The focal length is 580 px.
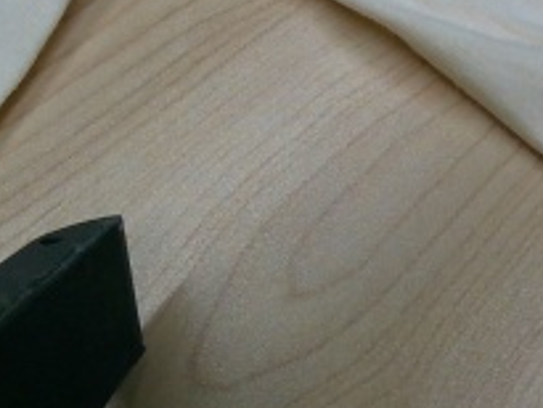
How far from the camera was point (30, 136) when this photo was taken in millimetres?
122

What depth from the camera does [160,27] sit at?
131 mm

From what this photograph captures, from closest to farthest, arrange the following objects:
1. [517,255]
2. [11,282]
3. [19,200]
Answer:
[11,282] < [517,255] < [19,200]

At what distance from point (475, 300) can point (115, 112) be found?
0.079 meters

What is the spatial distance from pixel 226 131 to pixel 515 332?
0.066 meters

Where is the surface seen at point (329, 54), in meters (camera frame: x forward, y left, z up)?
(0.122, -0.013, 0.031)

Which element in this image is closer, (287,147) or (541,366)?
(541,366)

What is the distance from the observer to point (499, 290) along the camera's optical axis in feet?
0.304

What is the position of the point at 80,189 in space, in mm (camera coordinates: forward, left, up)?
(115, 35, 3)

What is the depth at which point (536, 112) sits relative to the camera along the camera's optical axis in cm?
10.8

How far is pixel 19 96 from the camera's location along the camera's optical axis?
0.417 ft

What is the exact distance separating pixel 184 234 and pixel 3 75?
5.4 cm

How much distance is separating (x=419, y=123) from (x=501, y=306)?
0.040m

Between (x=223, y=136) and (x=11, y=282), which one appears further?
(x=223, y=136)

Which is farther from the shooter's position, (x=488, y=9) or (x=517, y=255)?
(x=488, y=9)

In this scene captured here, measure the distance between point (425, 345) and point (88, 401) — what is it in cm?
5.0

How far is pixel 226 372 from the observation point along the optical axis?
9.4 cm

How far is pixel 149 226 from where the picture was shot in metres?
0.109

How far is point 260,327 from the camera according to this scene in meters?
0.097

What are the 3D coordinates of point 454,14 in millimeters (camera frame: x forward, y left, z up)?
(122, -40, 41)

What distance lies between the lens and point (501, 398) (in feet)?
0.277

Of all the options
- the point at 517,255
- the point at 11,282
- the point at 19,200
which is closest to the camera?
the point at 11,282
